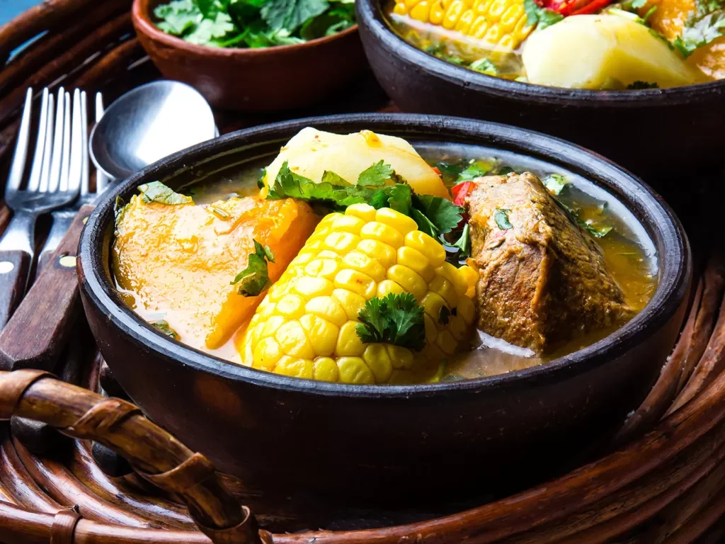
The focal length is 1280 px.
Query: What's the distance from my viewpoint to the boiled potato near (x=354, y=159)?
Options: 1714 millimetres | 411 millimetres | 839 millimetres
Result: 411 millimetres
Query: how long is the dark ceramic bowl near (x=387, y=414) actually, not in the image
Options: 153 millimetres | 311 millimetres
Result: 153 millimetres
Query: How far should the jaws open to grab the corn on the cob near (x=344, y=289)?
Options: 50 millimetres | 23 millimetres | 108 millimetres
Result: 50 millimetres
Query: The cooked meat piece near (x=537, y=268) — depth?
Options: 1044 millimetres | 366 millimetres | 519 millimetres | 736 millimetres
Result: 366 millimetres
